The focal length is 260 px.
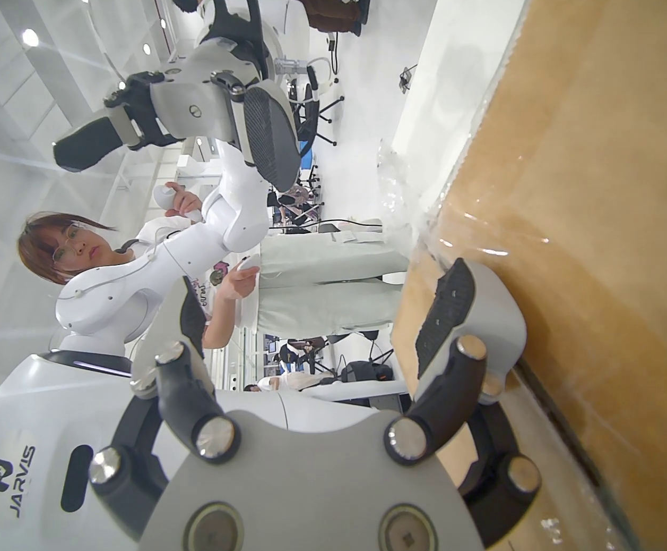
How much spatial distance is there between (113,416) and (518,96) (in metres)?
0.471

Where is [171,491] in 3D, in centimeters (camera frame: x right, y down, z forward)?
(-3.2, 4.3, 4.8)

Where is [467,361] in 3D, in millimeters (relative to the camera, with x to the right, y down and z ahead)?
(37, 24, 70)

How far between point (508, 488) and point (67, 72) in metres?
5.596

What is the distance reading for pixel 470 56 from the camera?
281 mm

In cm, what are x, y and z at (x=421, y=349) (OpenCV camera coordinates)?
(3.3, 2.8, 9.8)

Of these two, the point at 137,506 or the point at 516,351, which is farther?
the point at 516,351

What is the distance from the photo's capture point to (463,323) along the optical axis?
0.256 ft

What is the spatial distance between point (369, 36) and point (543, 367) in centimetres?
256.5

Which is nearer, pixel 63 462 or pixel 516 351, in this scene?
pixel 516 351

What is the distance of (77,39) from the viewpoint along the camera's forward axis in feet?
9.506

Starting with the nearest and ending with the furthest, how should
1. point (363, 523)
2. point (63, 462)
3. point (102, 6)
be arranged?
point (363, 523) < point (63, 462) < point (102, 6)

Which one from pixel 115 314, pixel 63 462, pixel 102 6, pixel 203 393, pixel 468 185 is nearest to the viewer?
pixel 203 393

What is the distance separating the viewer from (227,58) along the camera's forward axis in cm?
16.4

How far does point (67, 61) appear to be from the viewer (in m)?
2.850

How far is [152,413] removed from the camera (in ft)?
0.230

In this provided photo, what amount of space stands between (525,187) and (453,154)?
32.6 cm

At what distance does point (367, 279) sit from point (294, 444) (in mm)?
839

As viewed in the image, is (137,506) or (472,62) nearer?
(137,506)

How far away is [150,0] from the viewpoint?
3.812m

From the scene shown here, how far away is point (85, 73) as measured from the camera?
3.184m

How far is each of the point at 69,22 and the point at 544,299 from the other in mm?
5776

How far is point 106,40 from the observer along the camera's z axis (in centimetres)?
338.1
